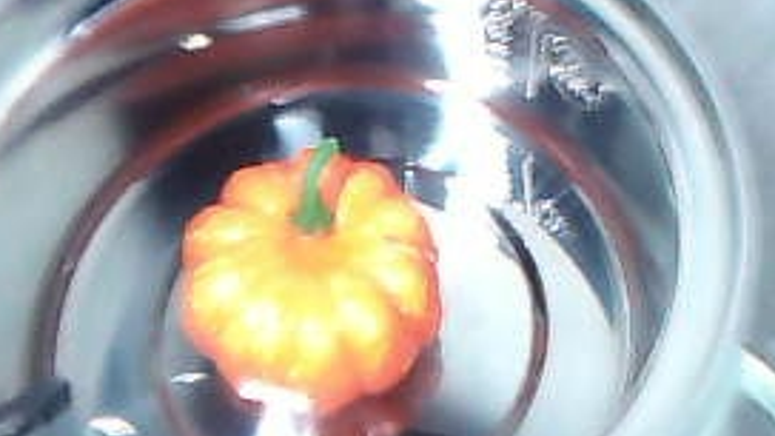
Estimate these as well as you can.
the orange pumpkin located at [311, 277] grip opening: 3.1 in
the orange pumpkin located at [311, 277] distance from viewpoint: 14.6 in
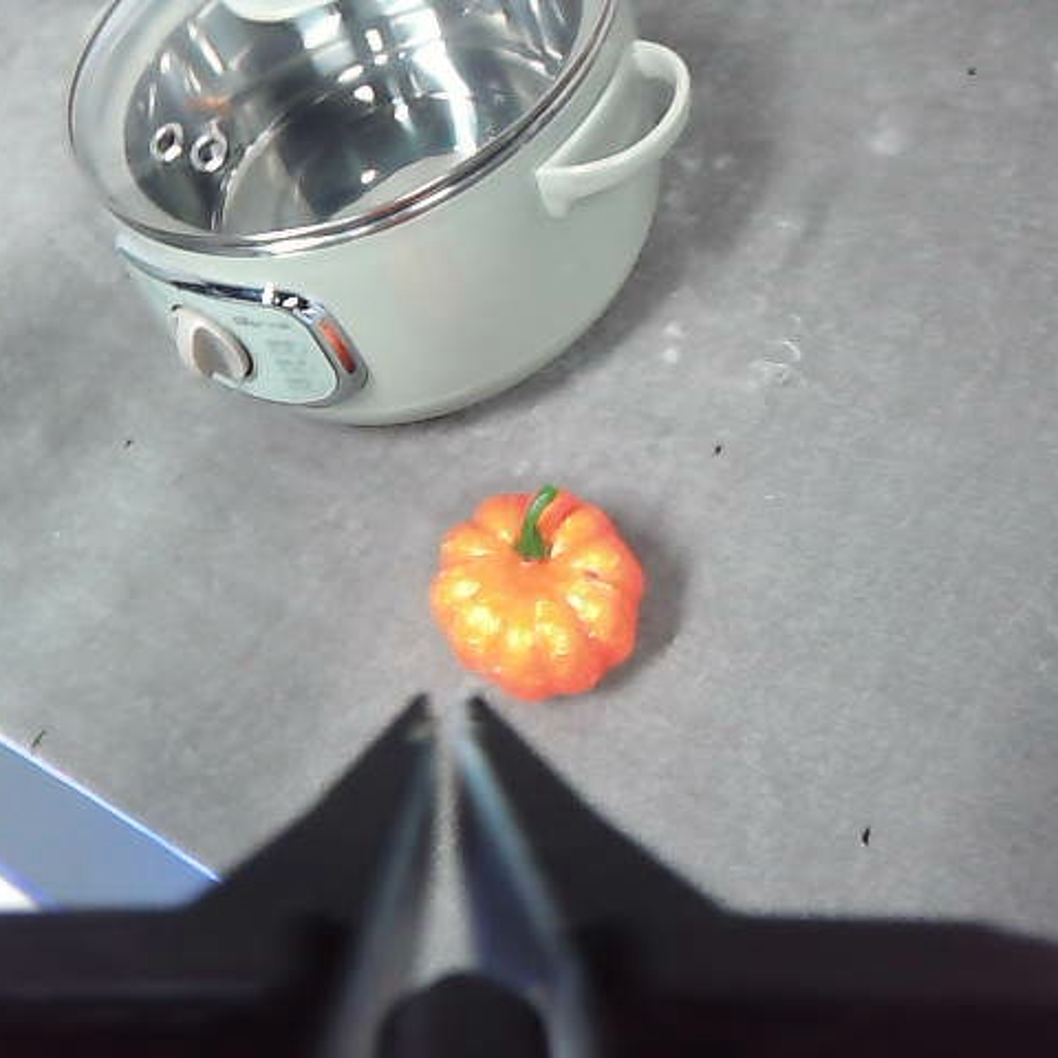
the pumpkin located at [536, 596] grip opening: 3.1 in
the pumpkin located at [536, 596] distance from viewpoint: 14.4 in
